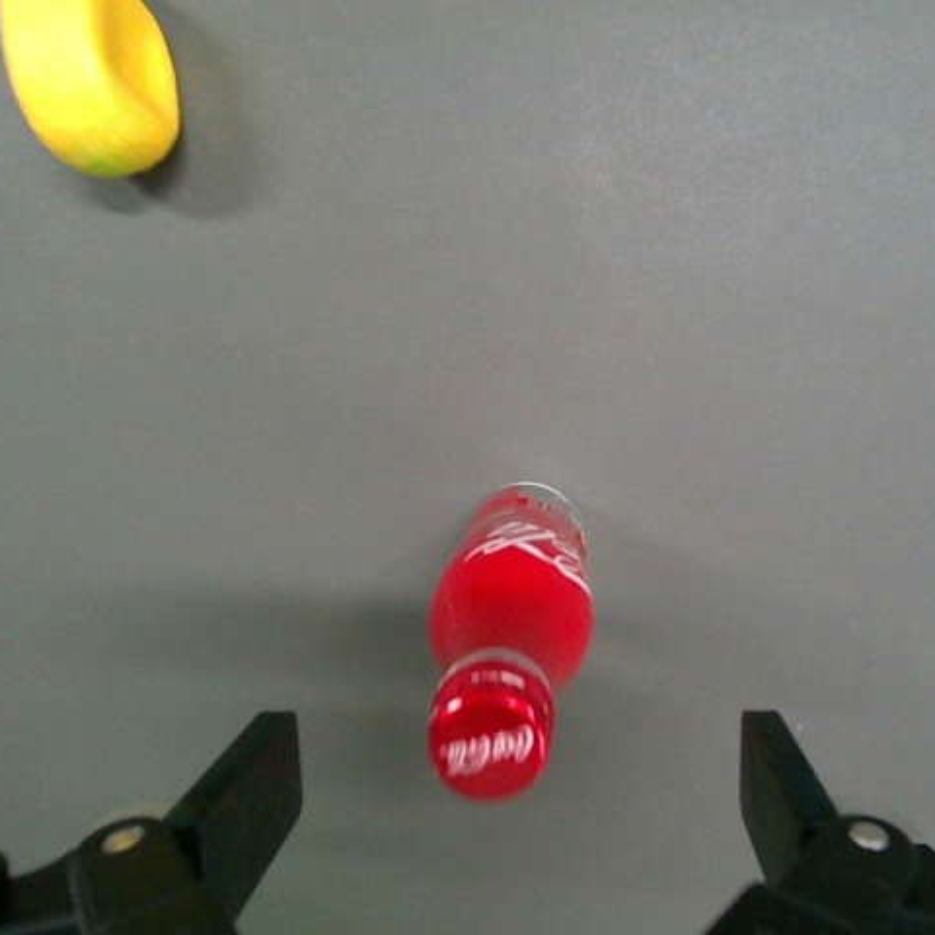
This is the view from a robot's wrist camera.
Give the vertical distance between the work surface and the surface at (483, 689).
Roughly 18.2 centimetres

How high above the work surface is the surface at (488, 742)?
Roughly 18.7 centimetres

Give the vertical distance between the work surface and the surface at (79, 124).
Roughly 4.4 centimetres

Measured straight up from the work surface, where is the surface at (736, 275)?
Roughly 0.0 centimetres

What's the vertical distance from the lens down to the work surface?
Roughly 32.9 centimetres

